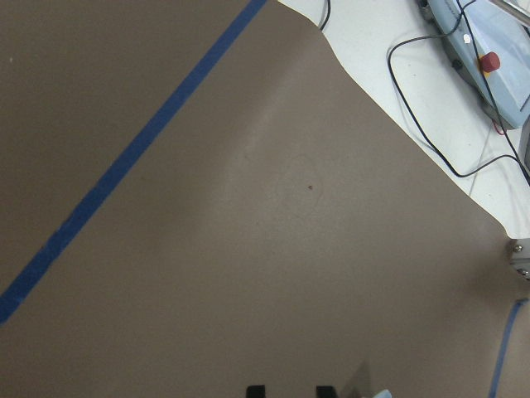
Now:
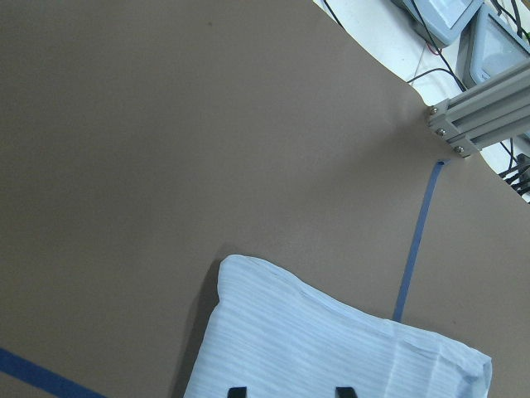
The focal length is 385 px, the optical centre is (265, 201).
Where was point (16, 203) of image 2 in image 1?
out of view
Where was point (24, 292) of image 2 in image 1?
out of view
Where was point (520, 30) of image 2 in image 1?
out of view
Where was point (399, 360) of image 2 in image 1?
out of view
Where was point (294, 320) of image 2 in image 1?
out of view
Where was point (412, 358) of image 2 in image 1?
out of view
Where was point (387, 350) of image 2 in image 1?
out of view
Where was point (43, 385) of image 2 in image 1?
out of view
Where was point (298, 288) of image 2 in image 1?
out of view
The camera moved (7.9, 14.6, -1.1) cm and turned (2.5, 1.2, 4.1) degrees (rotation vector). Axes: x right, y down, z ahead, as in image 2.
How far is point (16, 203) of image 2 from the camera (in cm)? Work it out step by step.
Match in image 1: out of view, so can't triangulate
Depth by eye ≈ 22.7 cm
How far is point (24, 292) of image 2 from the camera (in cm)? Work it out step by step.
Match in image 1: out of view, so can't triangulate
Depth by eye ≈ 21.7 cm
